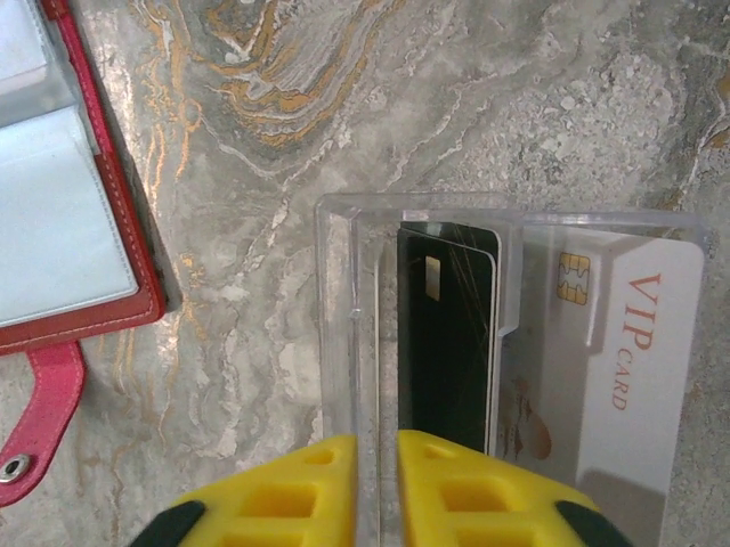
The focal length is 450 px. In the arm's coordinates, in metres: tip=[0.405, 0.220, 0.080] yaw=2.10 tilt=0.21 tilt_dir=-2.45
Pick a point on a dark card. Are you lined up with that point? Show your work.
Dark card: at (445, 342)
Where the gripper would land: (376, 333)
Error right in the image: about 0.020 m
Error up in the image: about 0.012 m (measured in the arm's xy plane; from this camera angle, the point appears below the landing spot)
Image right, in the arm's axes = (cos(yaw), sin(yaw)) = (cos(2.10), sin(2.10)) = (-0.505, 0.863)
Image up, in the arm's axes = (-sin(yaw), cos(yaw)) = (-0.863, -0.505)
Move = error right * image right + error up * image up = 0.020 * (-0.505, 0.863) + 0.012 * (-0.863, -0.505) = (-0.020, 0.011) m
New position = tip + move = (0.405, 0.220) + (-0.020, 0.011) = (0.385, 0.231) m
Length of the move = sqrt((-0.020)^2 + 0.011^2) = 0.023 m
Lined up (within 0.02 m)? 0.023 >= 0.02, so no
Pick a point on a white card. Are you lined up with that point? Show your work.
White card: at (622, 365)
Where the gripper would land: (376, 333)
Error right in the image: about 0.054 m
Error up in the image: about 0.015 m (measured in the arm's xy plane; from this camera angle, the point appears below the landing spot)
Image right, in the arm's axes = (cos(yaw), sin(yaw)) = (cos(2.10), sin(2.10)) = (-0.505, 0.863)
Image up, in the arm's axes = (-sin(yaw), cos(yaw)) = (-0.863, -0.505)
Move = error right * image right + error up * image up = 0.054 * (-0.505, 0.863) + 0.015 * (-0.863, -0.505) = (-0.040, 0.039) m
New position = tip + move = (0.405, 0.220) + (-0.040, 0.039) = (0.365, 0.259) m
Length of the move = sqrt((-0.040)^2 + 0.039^2) = 0.056 m
Lined up (within 0.02 m)? 0.056 >= 0.02, so no
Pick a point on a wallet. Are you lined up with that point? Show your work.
Wallet: at (57, 205)
Where the gripper would land: (376, 333)
Error right in the image: about -0.104 m
Error up in the image: about 0.047 m
Image right, in the arm's axes = (cos(yaw), sin(yaw)) = (cos(2.10), sin(2.10)) = (-0.505, 0.863)
Image up, in the arm's axes = (-sin(yaw), cos(yaw)) = (-0.863, -0.505)
Move = error right * image right + error up * image up = -0.104 * (-0.505, 0.863) + 0.047 * (-0.863, -0.505) = (0.012, -0.113) m
New position = tip + move = (0.405, 0.220) + (0.012, -0.113) = (0.417, 0.107) m
Length of the move = sqrt(0.012^2 + (-0.113)^2) = 0.114 m
Lined up (within 0.02 m)? 0.114 >= 0.02, so no
